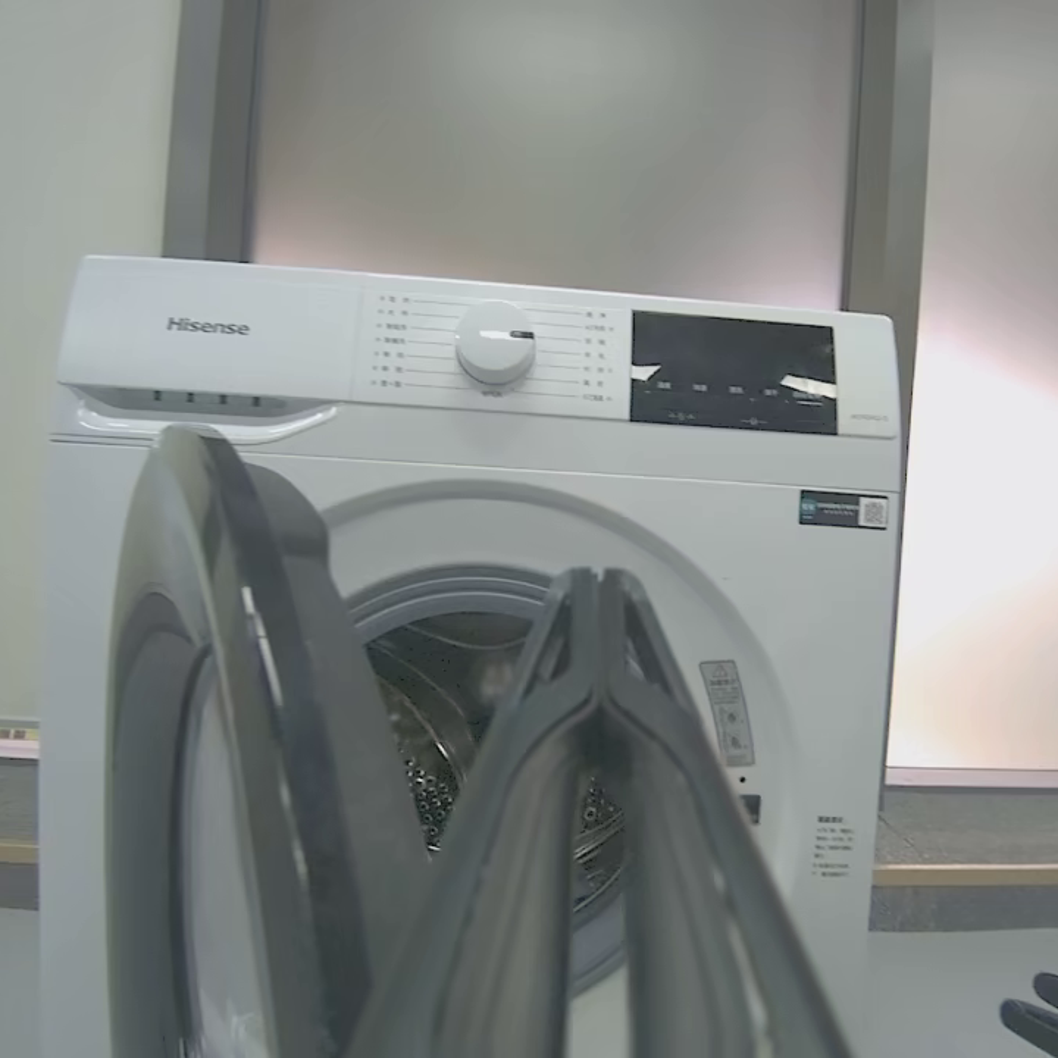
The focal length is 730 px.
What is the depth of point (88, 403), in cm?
47.2
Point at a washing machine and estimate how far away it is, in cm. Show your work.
Pixel: (506, 435)
Edges: (44, 656), (887, 677)
Size in the image = sqrt((887 - 44)**2 + (677 - 656)**2) = 843 px
Real size ~ 58.1 cm
Depth = focal length * real size / size in the image = 730 * 58.1 / 843 = 50.3 cm
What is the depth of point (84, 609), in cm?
46.7
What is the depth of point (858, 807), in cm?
53.8
